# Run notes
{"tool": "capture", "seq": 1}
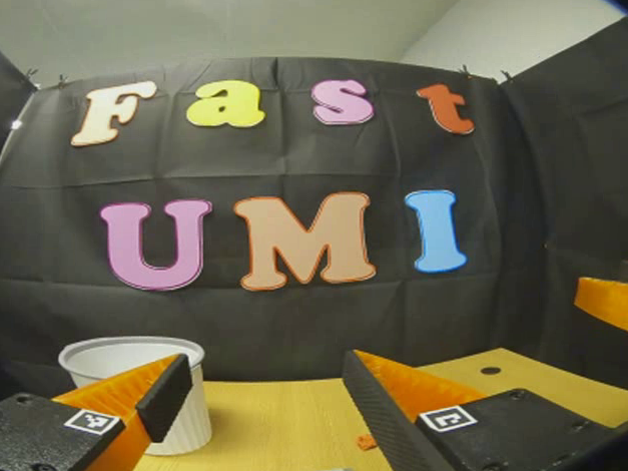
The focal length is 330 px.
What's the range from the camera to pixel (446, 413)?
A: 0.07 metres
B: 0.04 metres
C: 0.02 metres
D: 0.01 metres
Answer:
A
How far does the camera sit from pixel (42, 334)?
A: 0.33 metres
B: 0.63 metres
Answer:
B
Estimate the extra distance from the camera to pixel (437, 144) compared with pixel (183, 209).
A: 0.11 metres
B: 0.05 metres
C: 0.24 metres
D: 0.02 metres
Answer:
A
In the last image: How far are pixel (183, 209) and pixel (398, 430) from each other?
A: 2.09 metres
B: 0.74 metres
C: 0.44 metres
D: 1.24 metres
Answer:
B
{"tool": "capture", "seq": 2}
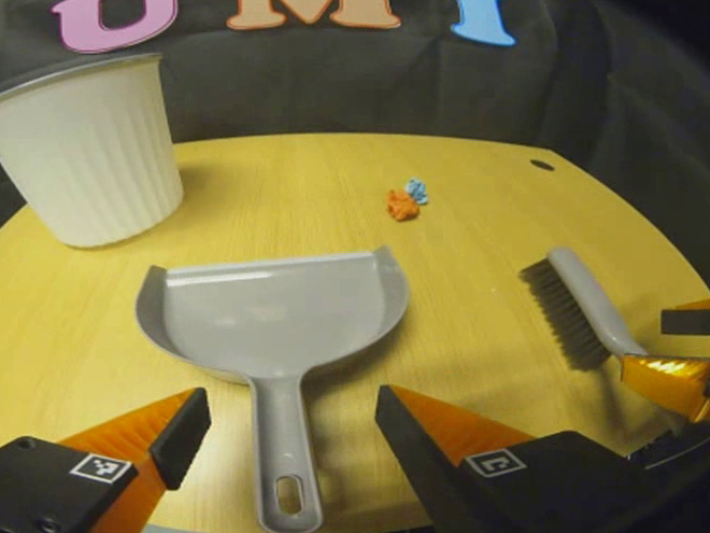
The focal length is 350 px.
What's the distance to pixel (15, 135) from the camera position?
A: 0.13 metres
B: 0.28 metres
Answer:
A
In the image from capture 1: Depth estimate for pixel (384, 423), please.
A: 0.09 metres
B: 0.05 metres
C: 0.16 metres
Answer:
A
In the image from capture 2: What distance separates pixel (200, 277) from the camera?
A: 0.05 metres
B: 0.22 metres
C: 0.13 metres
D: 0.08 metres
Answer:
B
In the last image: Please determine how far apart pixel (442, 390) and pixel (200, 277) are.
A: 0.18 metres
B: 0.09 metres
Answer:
A
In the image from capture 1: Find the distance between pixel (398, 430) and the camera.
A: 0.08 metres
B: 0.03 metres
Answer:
A
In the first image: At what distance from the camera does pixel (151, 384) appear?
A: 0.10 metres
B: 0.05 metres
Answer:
A
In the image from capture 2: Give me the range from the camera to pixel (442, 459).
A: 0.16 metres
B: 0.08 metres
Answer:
B
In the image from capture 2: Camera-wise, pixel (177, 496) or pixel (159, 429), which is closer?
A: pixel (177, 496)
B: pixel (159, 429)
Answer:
B
